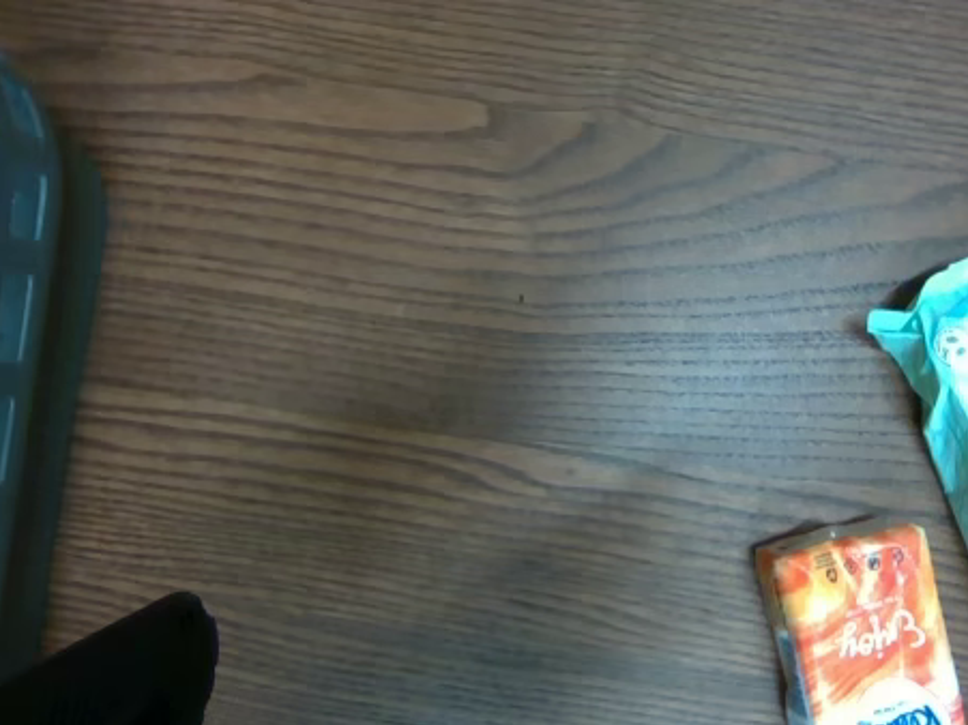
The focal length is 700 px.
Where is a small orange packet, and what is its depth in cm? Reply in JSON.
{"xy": [846, 575], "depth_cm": 22.8}
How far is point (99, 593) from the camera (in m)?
0.25
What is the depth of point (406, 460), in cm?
25.3
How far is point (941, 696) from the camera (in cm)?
22.6
